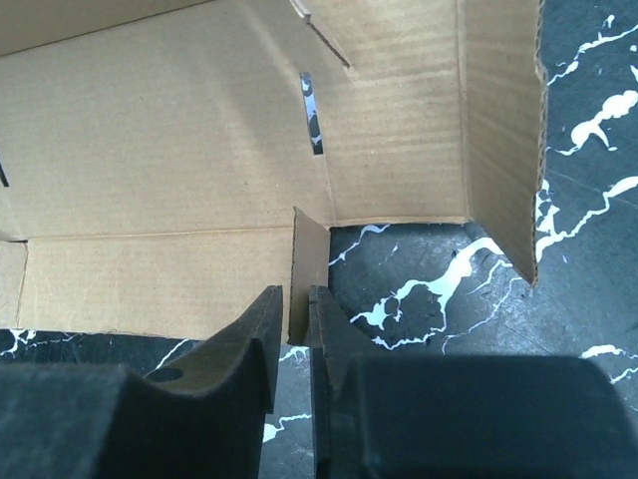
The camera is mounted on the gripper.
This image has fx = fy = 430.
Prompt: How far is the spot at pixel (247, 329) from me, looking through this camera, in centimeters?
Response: 9.9 centimeters or so.

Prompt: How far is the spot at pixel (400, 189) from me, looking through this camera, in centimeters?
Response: 18.1 centimeters or so.

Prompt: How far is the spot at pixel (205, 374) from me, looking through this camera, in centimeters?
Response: 7.2 centimeters or so.

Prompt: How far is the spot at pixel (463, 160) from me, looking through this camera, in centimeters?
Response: 17.3 centimeters or so.

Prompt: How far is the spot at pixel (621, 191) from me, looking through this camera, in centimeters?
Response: 16.2 centimeters or so.

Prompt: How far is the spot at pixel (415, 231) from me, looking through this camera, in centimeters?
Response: 18.1 centimeters or so.

